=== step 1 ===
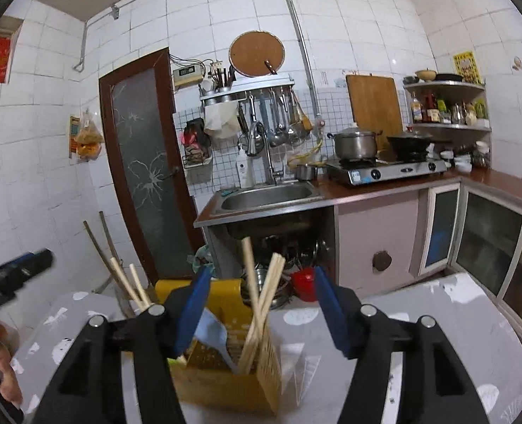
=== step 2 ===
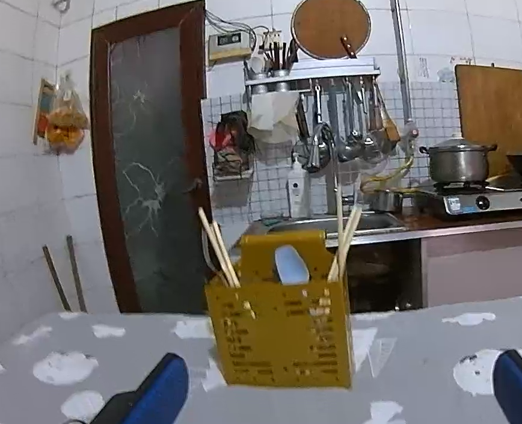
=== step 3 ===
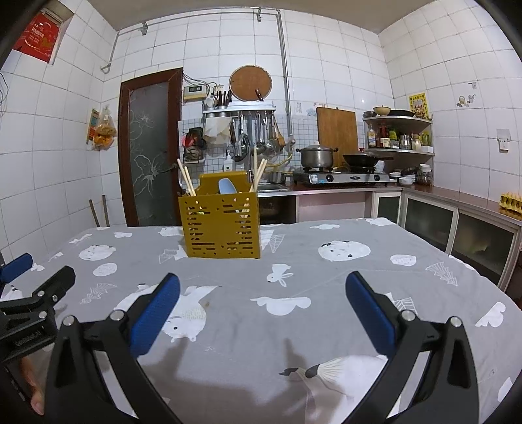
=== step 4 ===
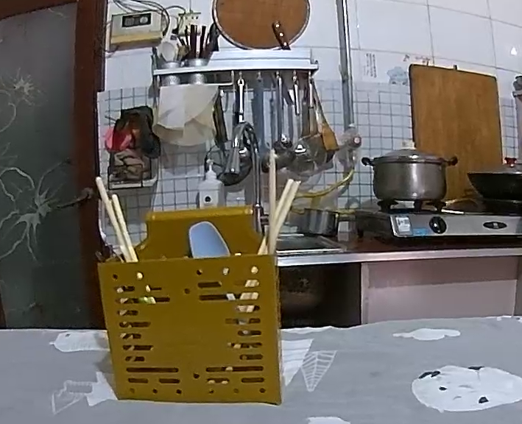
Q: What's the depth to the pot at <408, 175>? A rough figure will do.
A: 1368 mm
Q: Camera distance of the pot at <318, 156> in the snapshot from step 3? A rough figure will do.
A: 1331 mm
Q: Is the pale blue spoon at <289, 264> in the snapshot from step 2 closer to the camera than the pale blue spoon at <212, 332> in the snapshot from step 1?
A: no
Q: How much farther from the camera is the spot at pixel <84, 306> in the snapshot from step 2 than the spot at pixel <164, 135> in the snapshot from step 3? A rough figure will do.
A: 389 mm
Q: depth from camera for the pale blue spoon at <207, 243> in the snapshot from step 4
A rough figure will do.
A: 419 mm
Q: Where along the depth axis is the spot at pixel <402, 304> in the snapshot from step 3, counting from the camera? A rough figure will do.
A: 201 mm
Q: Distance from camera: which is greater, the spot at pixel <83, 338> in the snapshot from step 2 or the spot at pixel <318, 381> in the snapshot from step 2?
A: the spot at pixel <83, 338> in the snapshot from step 2
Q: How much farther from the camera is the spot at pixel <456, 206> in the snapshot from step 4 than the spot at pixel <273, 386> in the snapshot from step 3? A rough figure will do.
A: 1468 mm
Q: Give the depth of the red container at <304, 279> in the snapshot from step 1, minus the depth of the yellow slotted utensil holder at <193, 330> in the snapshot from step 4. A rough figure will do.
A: 777 mm
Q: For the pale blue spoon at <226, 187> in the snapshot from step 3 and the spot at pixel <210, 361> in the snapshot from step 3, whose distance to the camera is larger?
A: the pale blue spoon at <226, 187> in the snapshot from step 3
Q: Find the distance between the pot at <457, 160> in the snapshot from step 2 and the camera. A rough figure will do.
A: 1228 mm
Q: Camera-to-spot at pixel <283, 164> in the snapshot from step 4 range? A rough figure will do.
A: 1615 mm
